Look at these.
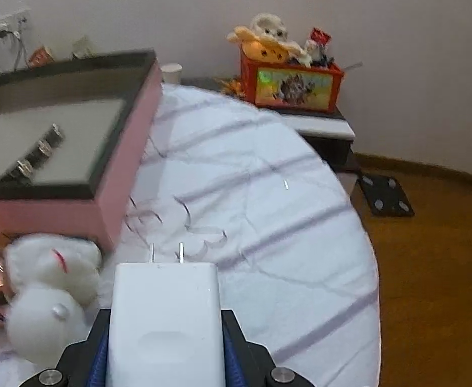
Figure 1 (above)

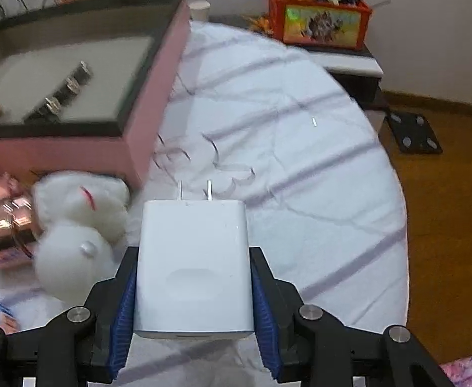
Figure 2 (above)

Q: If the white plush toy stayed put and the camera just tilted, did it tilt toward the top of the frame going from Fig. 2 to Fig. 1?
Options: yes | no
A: yes
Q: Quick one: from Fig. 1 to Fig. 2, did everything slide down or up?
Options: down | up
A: up
